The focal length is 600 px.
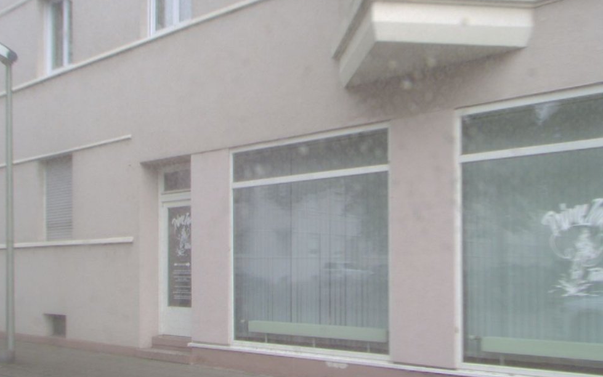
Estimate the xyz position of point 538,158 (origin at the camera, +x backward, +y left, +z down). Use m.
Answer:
(-6.11, -2.39, -0.29)

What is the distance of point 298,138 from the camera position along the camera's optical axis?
7.80 metres

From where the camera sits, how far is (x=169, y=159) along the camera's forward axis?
31.0ft

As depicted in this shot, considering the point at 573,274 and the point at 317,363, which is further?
the point at 317,363

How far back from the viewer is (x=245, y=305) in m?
8.58

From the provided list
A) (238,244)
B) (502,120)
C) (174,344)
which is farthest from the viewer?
(174,344)

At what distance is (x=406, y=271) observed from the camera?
6.60m

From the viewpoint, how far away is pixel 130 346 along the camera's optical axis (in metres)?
9.47

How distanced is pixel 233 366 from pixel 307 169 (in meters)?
2.75

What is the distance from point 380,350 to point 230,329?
233 cm

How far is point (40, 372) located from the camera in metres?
8.07

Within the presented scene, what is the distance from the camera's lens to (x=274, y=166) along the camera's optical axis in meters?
8.41

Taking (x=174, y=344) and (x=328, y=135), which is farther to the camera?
(x=174, y=344)

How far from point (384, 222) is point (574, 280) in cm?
232

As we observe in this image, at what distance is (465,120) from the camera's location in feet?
21.9

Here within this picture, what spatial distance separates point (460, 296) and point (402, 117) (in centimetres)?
200

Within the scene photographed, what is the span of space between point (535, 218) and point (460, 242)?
789 mm

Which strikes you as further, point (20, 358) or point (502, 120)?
point (20, 358)

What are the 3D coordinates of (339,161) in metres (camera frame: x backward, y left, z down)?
(-7.70, -0.49, -0.32)

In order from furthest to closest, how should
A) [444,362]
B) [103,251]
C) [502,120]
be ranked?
[103,251], [502,120], [444,362]

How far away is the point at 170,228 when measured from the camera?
388 inches

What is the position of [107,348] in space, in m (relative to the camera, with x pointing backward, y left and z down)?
(-9.82, 3.21, 2.53)

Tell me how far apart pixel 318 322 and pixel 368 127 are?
96.9 inches
